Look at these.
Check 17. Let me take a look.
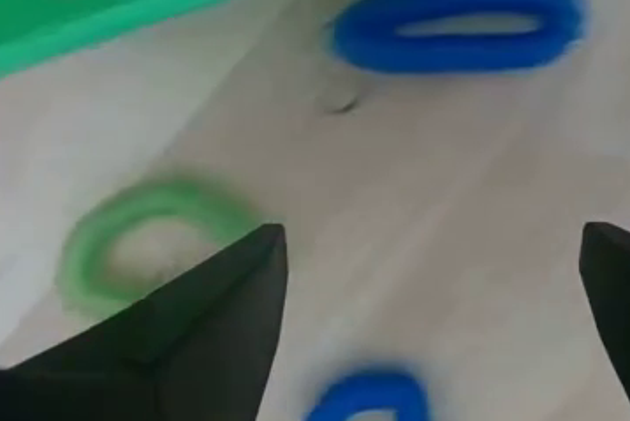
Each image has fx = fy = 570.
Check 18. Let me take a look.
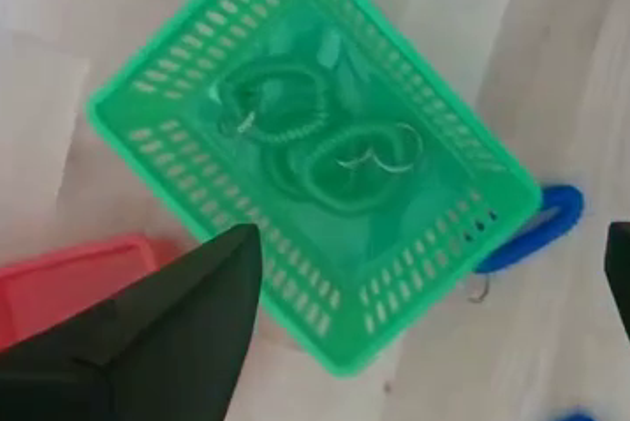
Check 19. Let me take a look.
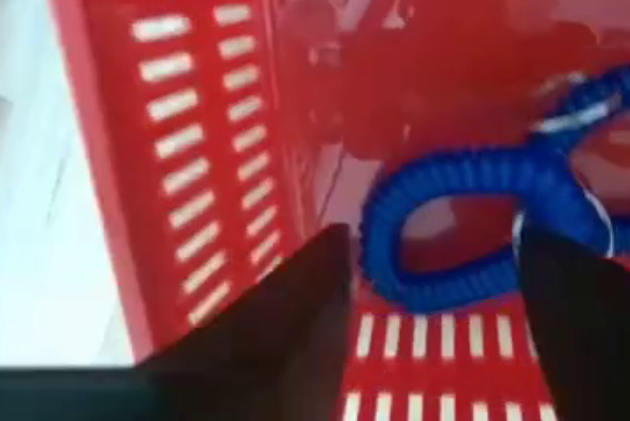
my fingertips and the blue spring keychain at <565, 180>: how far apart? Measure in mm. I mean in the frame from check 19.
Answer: 38 mm.
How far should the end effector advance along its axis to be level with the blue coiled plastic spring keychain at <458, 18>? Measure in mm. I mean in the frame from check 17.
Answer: 54 mm.
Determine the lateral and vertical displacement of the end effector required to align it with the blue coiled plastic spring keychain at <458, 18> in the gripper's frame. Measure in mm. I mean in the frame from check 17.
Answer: Right: 11 mm, up: 35 mm.
